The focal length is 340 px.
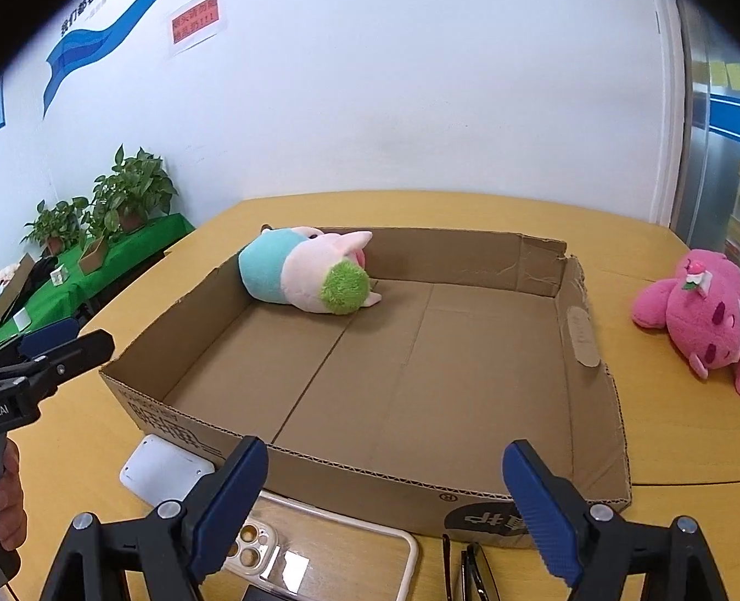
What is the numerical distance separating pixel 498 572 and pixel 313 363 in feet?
0.88

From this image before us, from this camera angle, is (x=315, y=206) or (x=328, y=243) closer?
(x=328, y=243)

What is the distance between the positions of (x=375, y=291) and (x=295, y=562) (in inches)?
13.80

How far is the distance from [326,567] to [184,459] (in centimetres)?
15.7

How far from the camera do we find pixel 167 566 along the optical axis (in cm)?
4.4

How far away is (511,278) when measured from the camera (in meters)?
0.43

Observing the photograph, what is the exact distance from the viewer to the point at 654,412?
0.784 feet

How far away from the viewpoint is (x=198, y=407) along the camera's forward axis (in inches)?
12.42

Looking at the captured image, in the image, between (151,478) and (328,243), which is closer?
(151,478)

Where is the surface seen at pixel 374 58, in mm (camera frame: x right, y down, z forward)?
(4, -658, 738)

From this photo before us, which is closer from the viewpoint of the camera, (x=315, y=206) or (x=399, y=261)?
(x=399, y=261)

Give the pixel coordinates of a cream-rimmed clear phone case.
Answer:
[327, 564]

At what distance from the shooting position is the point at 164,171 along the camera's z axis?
1.12m

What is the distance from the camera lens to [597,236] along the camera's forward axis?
0.60 metres

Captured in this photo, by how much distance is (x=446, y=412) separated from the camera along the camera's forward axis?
0.28 meters

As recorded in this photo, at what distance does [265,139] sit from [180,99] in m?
0.43

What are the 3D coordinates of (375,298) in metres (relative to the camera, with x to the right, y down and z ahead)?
(0.007, -0.002, 0.437)

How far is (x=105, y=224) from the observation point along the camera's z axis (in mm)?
907

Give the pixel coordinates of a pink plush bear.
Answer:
[706,318]
